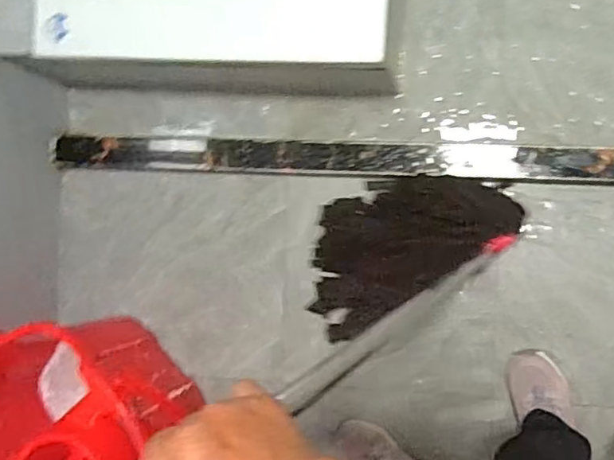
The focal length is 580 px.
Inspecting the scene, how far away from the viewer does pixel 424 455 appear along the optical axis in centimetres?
108.3

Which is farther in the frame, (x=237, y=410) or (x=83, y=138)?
(x=83, y=138)

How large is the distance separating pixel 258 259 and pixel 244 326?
0.451ft

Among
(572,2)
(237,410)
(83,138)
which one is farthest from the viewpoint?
(83,138)

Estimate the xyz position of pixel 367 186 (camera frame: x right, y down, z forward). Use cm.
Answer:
(12.1, -8.4, 108.9)

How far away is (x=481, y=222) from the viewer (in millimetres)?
1021

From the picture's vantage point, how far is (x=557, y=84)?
1011 mm

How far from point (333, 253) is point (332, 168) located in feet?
0.54

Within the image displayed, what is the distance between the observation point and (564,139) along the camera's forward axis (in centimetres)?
99.8

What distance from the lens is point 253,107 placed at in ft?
3.77

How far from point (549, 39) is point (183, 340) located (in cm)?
91.4

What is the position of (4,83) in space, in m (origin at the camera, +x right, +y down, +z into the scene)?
(-0.529, -0.266, 1.107)

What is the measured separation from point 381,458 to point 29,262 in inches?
29.88

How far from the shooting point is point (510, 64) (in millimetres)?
1038

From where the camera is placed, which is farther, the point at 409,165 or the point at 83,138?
the point at 83,138

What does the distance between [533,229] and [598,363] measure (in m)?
0.26

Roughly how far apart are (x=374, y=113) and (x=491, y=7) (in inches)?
11.61

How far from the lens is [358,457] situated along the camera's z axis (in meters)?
1.09

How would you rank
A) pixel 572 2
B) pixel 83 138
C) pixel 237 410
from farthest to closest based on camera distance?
pixel 83 138, pixel 572 2, pixel 237 410

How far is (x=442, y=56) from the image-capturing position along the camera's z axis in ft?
3.53

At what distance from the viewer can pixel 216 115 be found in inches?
46.60

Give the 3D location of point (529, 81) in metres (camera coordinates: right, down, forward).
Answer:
(0.420, -0.279, 1.029)
